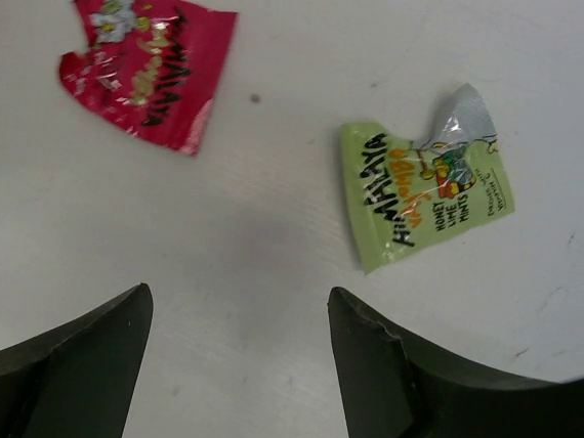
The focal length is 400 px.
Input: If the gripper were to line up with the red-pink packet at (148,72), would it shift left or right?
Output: Left.
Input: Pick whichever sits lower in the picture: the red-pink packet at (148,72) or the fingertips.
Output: The fingertips.
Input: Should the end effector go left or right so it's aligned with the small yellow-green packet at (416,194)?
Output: Right.
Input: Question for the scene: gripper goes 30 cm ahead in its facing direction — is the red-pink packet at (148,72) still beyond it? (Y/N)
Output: N.
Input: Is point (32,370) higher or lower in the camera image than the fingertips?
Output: Lower.
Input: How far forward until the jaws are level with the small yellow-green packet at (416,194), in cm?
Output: 9.5 cm.
